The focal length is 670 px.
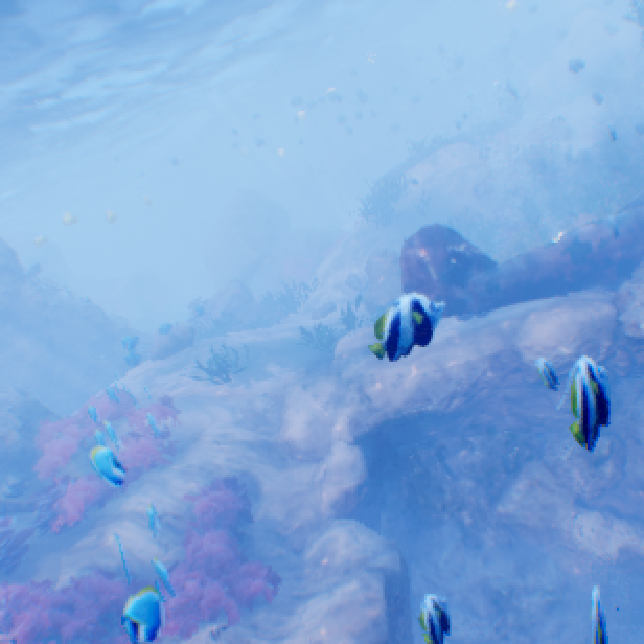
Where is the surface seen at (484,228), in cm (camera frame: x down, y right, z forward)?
(-343, 622, 2575)

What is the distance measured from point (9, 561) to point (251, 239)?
92.1ft

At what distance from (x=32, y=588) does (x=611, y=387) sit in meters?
12.3

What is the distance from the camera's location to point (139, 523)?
1355 centimetres

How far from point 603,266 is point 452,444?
17.5 feet

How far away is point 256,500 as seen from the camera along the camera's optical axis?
14968 millimetres

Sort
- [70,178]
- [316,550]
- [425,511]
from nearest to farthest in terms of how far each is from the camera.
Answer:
1. [316,550]
2. [425,511]
3. [70,178]

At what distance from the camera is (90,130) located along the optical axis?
40283 mm

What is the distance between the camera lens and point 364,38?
61.2 metres

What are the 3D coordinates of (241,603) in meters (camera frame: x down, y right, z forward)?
(5.10, -1.44, 11.68)

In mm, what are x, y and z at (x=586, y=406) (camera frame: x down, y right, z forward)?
(517, 1577, 3898)

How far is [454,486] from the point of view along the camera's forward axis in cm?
1550

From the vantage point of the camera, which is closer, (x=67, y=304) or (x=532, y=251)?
(x=532, y=251)

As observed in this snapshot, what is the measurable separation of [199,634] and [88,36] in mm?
21181

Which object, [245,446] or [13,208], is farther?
[13,208]

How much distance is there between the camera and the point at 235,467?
51.5 feet

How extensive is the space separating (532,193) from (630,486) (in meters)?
16.3

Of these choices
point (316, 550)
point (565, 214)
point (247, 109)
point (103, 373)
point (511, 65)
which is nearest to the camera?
point (316, 550)

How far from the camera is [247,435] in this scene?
16.8 m

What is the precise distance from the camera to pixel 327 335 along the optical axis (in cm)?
2094

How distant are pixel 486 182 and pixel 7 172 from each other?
27.4 m

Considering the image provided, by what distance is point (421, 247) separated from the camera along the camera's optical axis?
527 inches

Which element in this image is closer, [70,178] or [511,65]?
[511,65]
